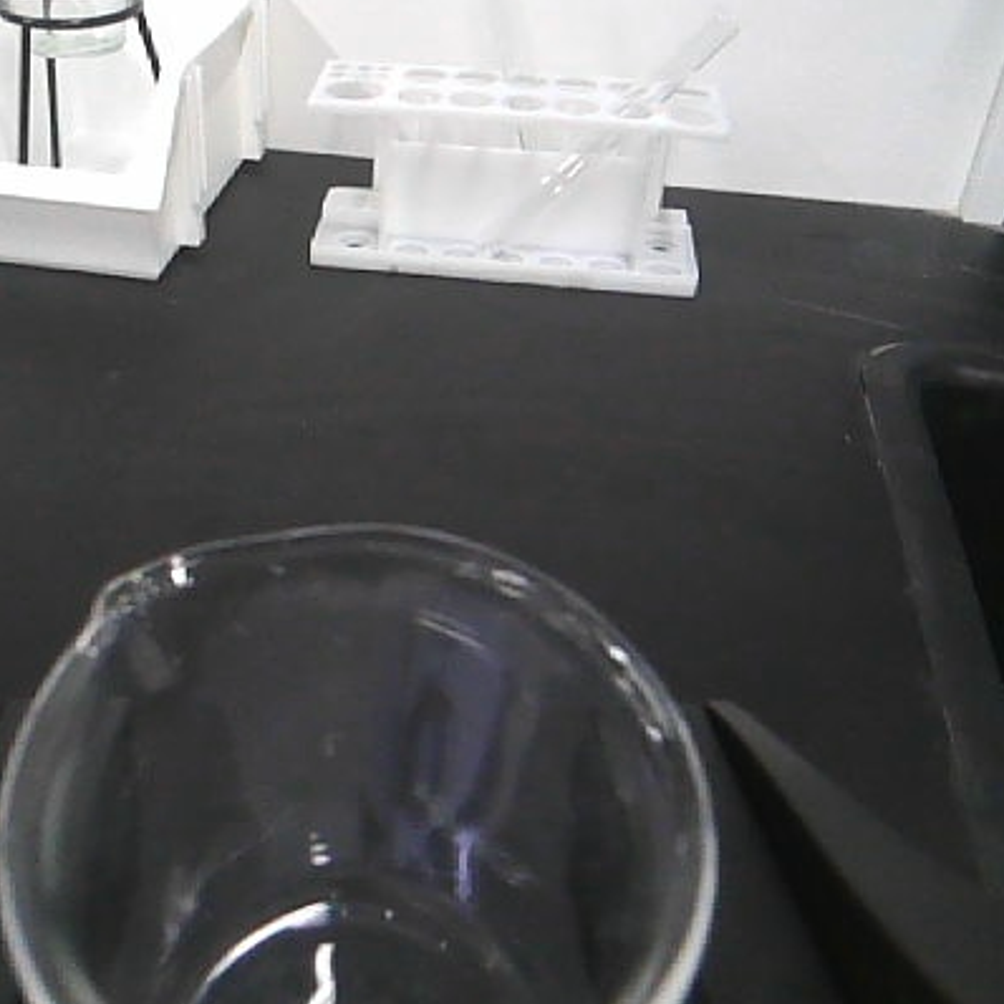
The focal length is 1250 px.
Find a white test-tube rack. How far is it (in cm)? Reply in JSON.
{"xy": [513, 177], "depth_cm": 68.6}
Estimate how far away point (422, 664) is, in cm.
12.9
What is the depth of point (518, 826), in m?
0.122
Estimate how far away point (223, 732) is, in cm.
12.7
